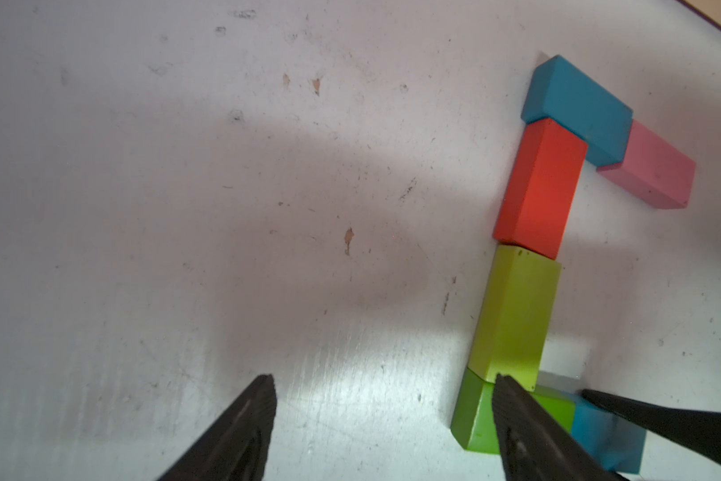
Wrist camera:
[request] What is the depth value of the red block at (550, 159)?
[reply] 14.5 cm
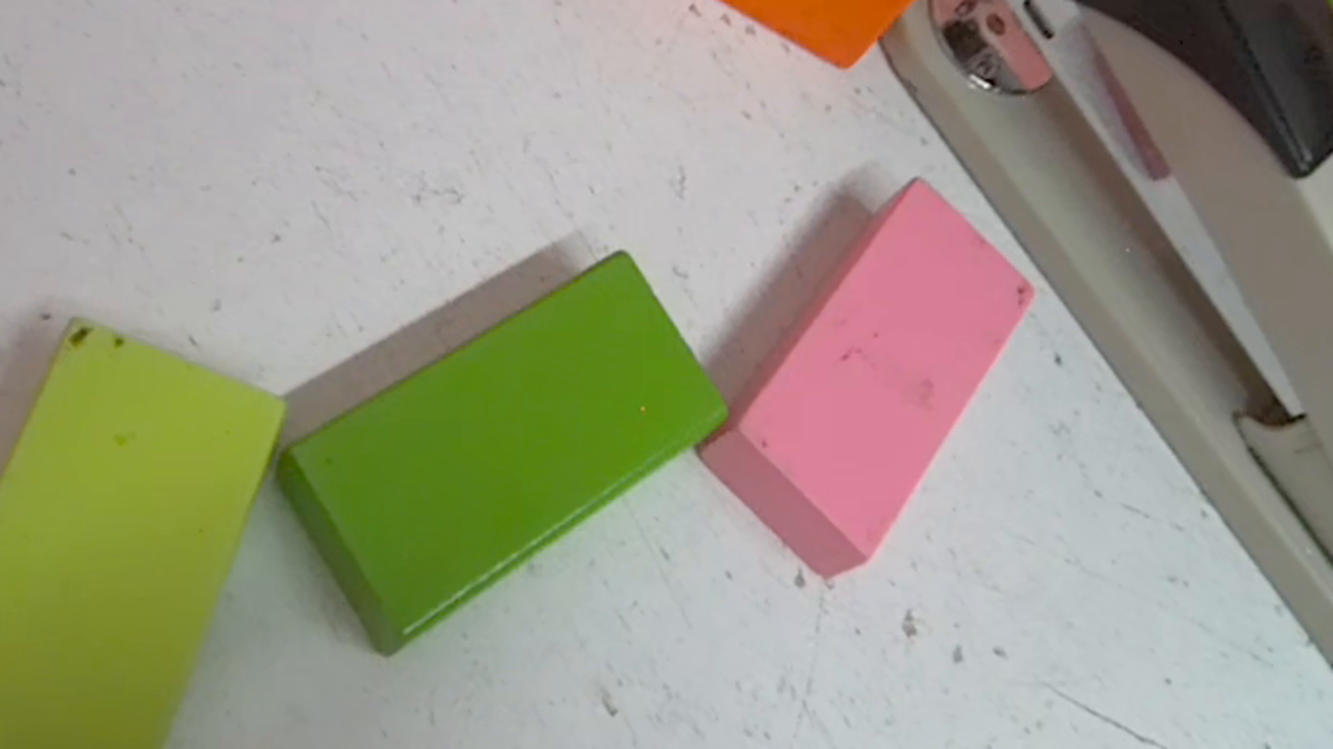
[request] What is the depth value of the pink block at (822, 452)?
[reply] 19.7 cm
